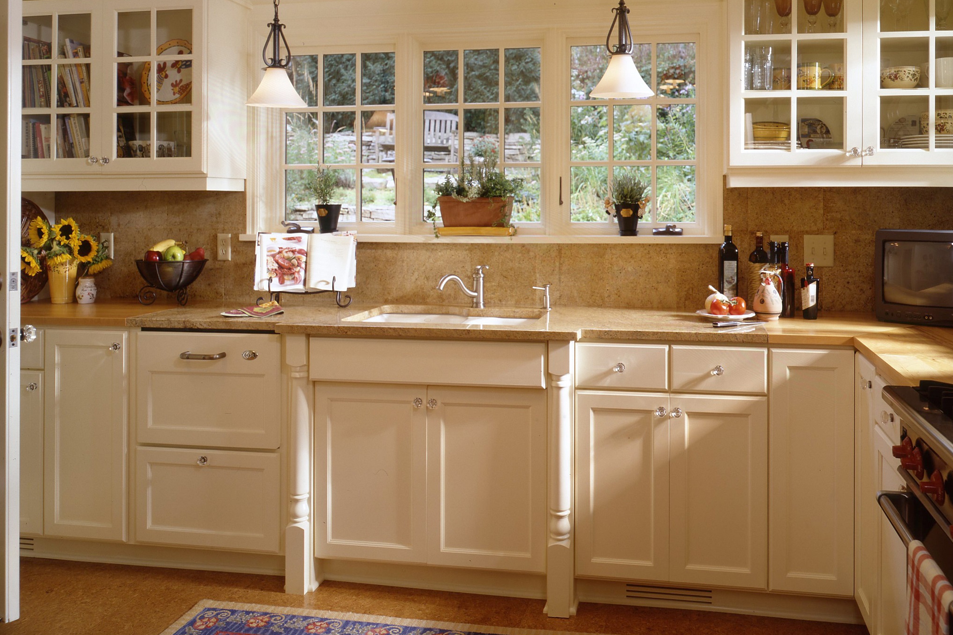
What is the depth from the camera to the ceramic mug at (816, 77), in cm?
309.2
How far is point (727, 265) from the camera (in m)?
3.352
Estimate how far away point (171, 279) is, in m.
3.631
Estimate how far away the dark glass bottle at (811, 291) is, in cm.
315.0
